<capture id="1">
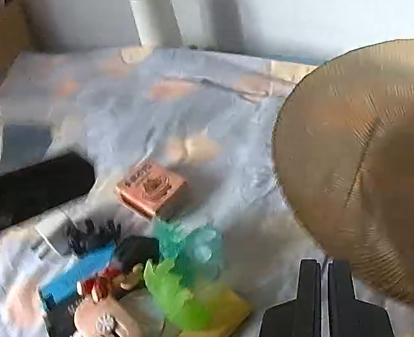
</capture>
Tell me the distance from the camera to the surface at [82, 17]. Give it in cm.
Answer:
about 58.6 centimeters
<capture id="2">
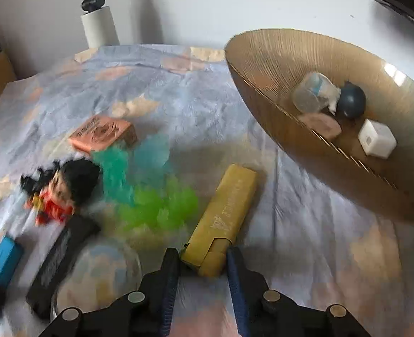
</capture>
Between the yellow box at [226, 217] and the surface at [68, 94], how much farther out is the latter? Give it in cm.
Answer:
about 11.7 centimeters
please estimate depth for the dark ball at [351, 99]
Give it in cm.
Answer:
about 19.5 centimeters
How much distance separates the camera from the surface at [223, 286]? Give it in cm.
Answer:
about 10.8 centimeters
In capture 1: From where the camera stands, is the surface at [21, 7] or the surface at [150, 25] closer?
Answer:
the surface at [150, 25]
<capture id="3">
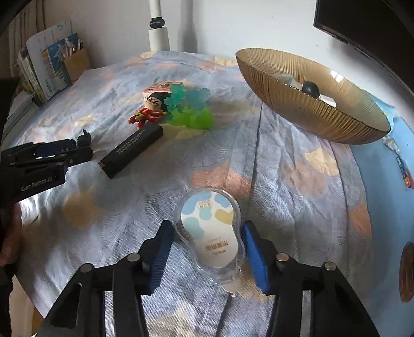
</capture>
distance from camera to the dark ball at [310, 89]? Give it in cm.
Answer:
about 23.8 centimeters
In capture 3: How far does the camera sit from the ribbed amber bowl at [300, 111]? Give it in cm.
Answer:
about 14.3 centimeters
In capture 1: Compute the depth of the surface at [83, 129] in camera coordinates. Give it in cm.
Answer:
about 42.0 centimeters
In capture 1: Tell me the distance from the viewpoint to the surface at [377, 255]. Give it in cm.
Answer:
about 23.2 centimeters
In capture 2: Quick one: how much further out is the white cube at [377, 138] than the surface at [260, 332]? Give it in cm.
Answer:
about 9.9 centimeters
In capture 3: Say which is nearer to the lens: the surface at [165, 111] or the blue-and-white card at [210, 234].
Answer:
the blue-and-white card at [210, 234]
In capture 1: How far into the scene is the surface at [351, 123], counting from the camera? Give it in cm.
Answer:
about 31.0 centimeters
